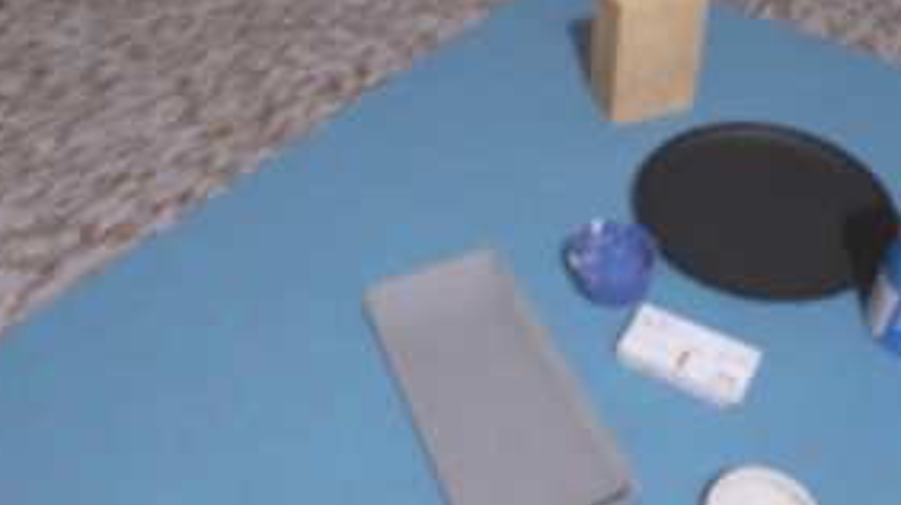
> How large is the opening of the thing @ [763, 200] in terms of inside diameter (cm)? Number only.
20.6
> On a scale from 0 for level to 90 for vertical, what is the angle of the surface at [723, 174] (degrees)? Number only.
0
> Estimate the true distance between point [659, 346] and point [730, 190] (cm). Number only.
19.4
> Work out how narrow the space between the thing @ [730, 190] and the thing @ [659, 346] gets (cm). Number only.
4.4
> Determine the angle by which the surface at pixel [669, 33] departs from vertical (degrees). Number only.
0
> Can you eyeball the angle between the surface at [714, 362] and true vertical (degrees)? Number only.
90
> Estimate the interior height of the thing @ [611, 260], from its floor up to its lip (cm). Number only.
2.8
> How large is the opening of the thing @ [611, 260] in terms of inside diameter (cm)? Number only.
6.3
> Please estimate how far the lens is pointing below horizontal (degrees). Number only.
46
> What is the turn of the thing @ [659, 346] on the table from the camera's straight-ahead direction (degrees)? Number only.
53
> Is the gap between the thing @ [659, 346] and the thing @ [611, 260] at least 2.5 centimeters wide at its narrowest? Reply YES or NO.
NO
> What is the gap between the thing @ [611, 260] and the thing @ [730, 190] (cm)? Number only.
0.8
